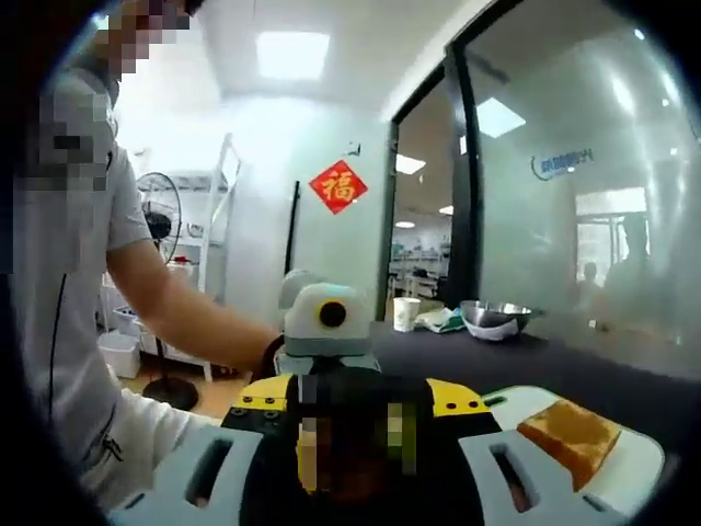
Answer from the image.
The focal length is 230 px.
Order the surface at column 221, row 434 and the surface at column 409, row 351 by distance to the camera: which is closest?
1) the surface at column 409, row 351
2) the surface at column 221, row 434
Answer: 2) the surface at column 221, row 434
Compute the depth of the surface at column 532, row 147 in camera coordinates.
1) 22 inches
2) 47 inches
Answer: 1) 22 inches
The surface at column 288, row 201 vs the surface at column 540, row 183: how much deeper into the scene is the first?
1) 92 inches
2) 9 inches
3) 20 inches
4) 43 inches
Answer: 4) 43 inches
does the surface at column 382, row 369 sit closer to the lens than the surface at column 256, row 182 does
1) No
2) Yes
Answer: 2) Yes
